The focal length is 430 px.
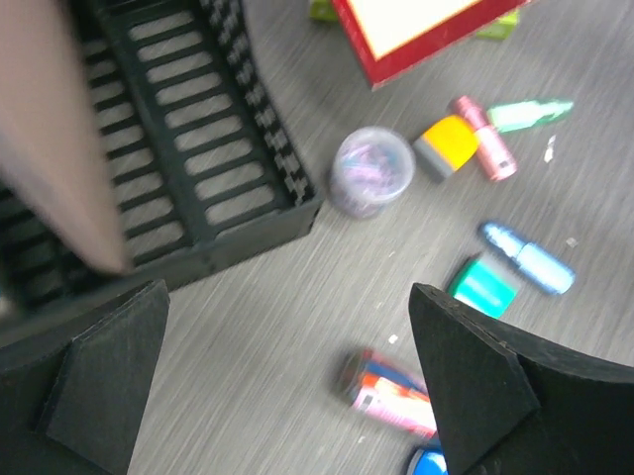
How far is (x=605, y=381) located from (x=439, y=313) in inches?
2.33

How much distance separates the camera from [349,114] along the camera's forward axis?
1.295ft

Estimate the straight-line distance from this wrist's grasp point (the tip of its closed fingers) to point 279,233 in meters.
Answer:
0.166

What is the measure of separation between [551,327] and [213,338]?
0.927 feet

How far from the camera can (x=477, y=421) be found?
96 mm

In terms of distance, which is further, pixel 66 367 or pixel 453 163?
pixel 453 163

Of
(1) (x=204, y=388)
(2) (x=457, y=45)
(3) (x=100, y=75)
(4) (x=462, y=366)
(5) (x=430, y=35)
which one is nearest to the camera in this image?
(4) (x=462, y=366)

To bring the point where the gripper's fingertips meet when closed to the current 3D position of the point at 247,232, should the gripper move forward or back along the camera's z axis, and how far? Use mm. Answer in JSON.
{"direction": "forward", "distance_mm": 124}

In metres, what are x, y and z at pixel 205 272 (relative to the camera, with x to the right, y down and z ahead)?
(-0.086, 0.027, 0.324)

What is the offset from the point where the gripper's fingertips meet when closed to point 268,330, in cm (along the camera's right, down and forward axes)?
(-2.8, 5.5, 19.2)

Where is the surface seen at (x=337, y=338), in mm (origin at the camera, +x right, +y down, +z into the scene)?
(16, 82, 346)

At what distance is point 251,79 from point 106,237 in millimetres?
160

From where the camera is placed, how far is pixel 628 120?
1.411 feet

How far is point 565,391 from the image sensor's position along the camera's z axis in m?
0.067

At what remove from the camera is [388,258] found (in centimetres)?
36.7

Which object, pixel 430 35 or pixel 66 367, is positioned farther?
pixel 430 35

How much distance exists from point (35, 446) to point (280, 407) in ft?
0.905

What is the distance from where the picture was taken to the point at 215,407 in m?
0.323

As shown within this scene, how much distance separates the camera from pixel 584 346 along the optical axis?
1.215ft

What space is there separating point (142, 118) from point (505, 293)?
0.337m

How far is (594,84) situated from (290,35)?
0.997 ft

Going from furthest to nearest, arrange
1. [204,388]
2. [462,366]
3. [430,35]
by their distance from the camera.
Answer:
1. [204,388]
2. [430,35]
3. [462,366]

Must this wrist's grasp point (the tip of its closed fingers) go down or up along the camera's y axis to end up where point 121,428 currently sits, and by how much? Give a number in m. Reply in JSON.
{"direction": "down", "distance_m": 0.030}

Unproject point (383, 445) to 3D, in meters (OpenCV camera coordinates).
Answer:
(0.051, 0.161, 0.332)

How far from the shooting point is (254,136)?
1.225 ft

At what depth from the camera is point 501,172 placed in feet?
1.260
